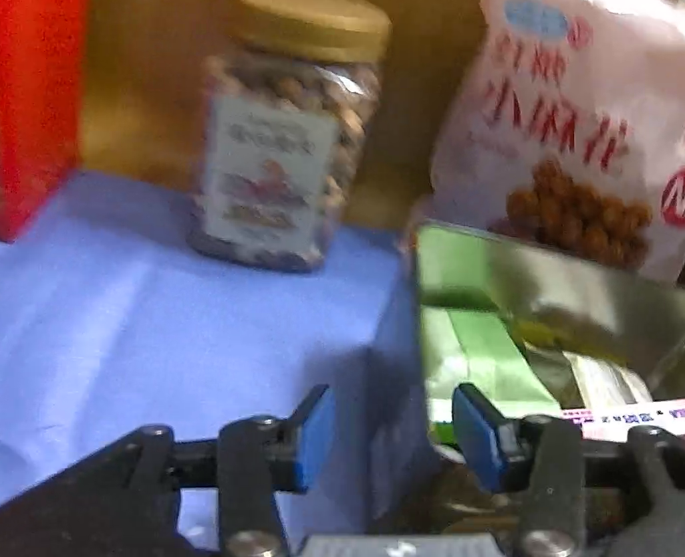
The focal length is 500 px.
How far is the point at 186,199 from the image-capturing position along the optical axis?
33.3 centimetres

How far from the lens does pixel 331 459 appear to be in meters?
0.219

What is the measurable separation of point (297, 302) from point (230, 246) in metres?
0.051

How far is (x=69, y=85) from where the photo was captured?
0.919ft

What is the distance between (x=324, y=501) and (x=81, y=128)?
0.299 meters

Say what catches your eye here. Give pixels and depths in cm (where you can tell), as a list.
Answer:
- green packet [482, 356]
- pink snack bag [594, 102]: 23.7 cm
- slim pink box [650, 416]
- open shiny metal tin [589, 282]: 24.0 cm

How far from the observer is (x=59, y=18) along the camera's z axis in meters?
0.235

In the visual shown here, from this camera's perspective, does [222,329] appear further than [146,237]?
No

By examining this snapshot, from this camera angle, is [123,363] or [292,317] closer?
[123,363]

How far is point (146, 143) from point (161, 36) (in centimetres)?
8.0

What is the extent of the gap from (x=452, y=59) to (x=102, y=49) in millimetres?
236

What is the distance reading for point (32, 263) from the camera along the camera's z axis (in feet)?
0.838

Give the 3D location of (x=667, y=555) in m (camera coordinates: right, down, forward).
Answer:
(0.042, 0.038, 0.048)

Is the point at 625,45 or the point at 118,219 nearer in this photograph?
the point at 625,45

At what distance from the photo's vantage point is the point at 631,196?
0.257 metres

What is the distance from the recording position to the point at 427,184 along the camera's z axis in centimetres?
34.4

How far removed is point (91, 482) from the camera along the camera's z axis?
0.075m

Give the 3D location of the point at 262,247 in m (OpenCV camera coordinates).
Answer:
(-0.045, -0.017, 0.278)
